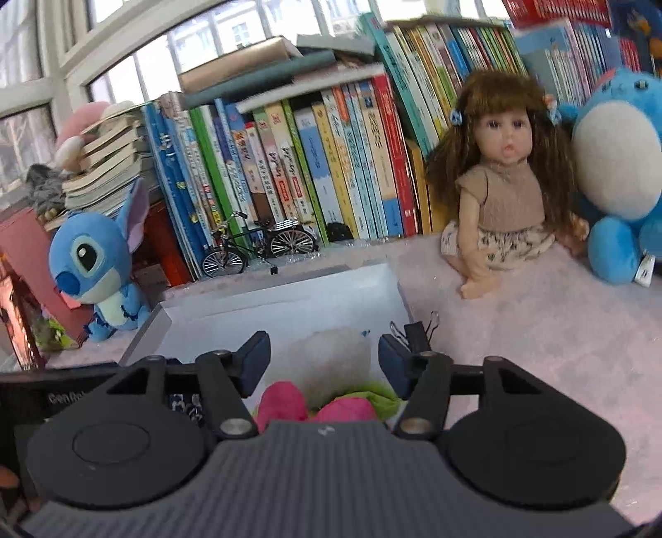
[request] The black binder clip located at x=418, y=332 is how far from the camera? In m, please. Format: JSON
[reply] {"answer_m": 0.219}
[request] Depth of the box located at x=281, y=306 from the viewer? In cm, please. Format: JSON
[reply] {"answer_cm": 34.7}
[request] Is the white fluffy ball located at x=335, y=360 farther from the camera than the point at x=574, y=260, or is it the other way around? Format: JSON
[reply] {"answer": "point at x=574, y=260"}
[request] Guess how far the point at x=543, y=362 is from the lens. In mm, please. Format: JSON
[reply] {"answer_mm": 193}
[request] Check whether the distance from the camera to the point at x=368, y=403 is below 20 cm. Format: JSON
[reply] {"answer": true}
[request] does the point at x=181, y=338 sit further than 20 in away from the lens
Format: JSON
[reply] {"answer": false}
